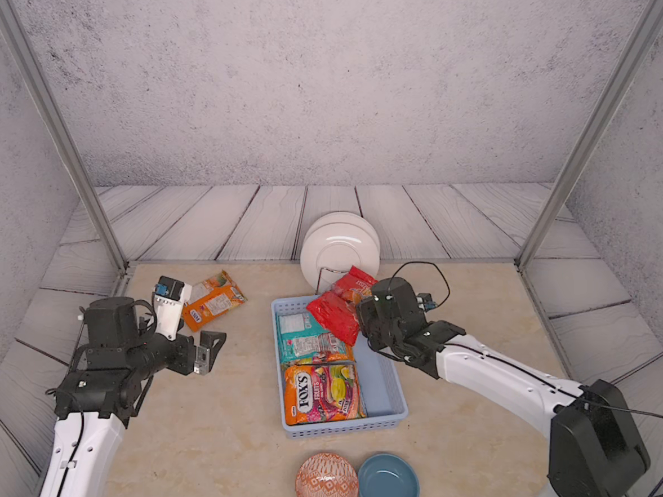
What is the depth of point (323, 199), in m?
1.10
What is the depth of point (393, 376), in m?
0.91
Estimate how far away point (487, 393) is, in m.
0.56
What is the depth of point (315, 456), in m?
0.82
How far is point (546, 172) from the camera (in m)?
1.05
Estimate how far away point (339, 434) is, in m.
0.89
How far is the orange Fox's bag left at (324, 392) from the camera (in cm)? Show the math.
Actual size ~ 12.4 cm
Endpoints: (321, 363), (326, 420)
Size in pixels = sqrt((326 - 321)**2 + (420 - 363)**2) = 57 px
Focal length ~ 430 px
Depth = focal length * actual size / size in pixels = 430 * 12.4 / 57 = 93.5 cm
